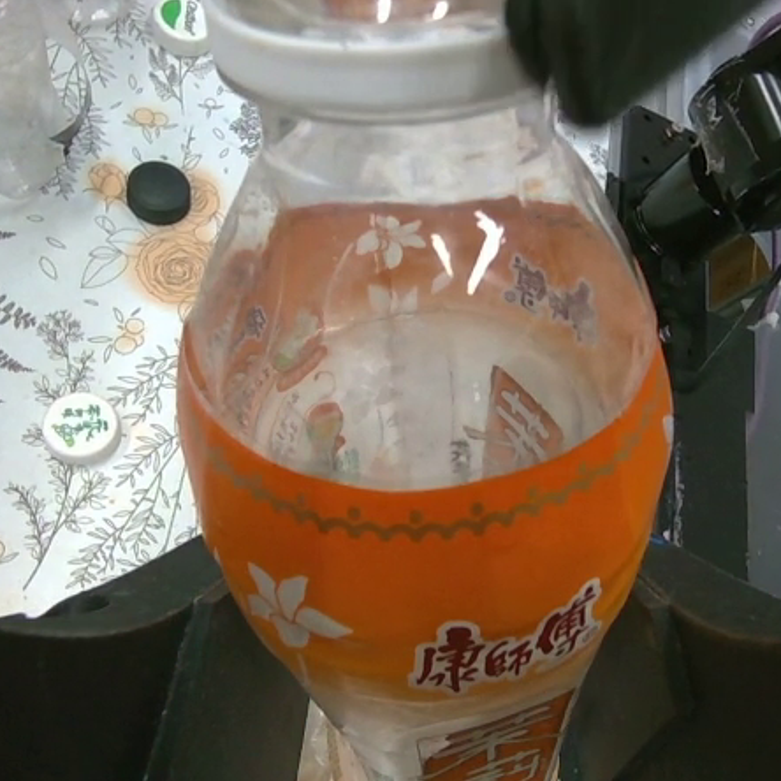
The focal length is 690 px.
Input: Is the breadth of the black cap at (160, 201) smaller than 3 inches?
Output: yes
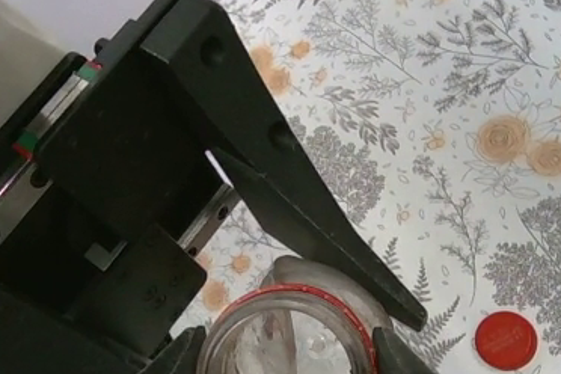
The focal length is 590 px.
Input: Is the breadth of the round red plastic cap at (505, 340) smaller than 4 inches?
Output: yes
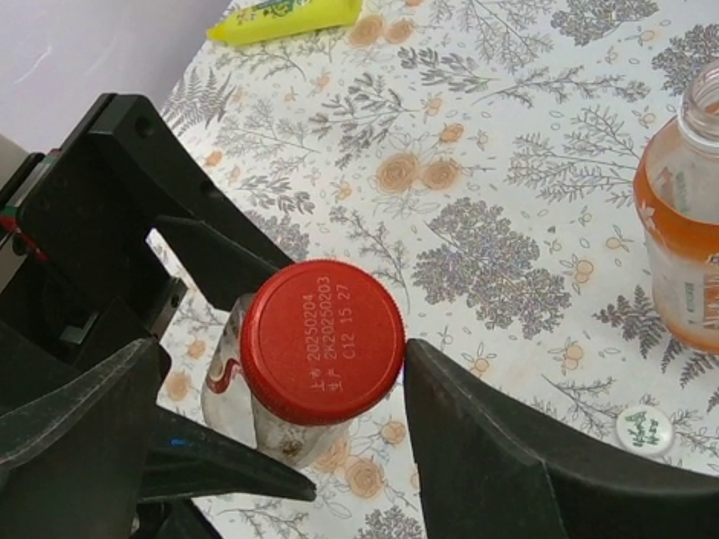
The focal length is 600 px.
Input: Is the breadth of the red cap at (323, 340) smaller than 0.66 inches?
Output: no
